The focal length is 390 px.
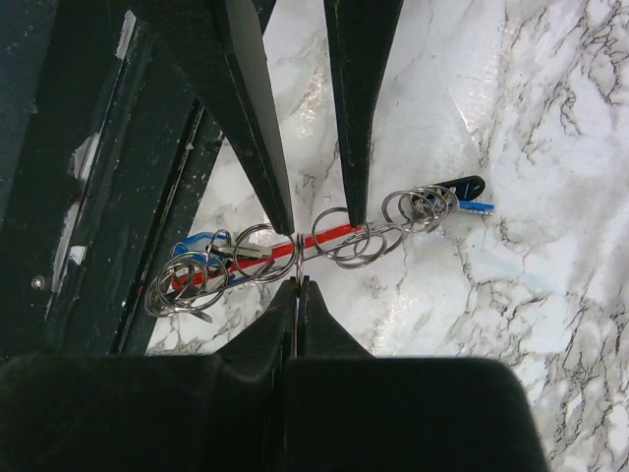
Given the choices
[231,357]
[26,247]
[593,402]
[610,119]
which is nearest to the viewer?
[231,357]

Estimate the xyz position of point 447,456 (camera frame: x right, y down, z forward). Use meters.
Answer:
(0.010, 0.017, 0.029)

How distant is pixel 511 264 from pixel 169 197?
251 mm

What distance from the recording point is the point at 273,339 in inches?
3.50

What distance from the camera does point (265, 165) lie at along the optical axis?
105 mm

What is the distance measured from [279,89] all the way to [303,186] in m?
0.07

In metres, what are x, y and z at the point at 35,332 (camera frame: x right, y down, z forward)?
(-0.237, 0.080, 0.321)

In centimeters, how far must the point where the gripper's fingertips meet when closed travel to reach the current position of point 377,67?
8.8

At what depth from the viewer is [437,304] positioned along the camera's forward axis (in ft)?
0.88

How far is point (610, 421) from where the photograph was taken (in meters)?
0.26

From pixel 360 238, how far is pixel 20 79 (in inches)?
11.38

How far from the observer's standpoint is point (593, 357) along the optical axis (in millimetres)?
254

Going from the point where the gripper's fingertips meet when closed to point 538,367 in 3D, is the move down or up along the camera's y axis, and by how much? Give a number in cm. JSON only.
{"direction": "down", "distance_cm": 6.9}

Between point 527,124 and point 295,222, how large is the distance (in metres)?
0.17

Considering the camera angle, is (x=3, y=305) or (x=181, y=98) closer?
(x=181, y=98)

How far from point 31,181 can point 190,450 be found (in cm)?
35.2

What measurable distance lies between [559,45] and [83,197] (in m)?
0.35

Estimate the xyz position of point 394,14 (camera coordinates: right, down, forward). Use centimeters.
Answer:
(1.6, -4.5, 7.7)

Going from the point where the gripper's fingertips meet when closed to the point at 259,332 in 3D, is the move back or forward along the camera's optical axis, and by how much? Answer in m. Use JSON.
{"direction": "back", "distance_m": 0.055}

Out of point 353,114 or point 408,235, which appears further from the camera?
point 408,235

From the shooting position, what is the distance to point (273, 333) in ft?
0.30

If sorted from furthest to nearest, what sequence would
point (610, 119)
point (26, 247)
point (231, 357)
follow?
point (26, 247) > point (610, 119) > point (231, 357)

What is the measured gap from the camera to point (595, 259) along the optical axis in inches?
9.73

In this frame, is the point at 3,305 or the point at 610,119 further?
the point at 3,305

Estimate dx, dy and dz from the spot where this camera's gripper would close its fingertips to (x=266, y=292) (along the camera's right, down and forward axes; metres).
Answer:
(-0.031, 0.021, 0.138)

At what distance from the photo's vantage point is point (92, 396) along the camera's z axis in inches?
1.26

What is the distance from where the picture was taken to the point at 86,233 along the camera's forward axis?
1.001ft
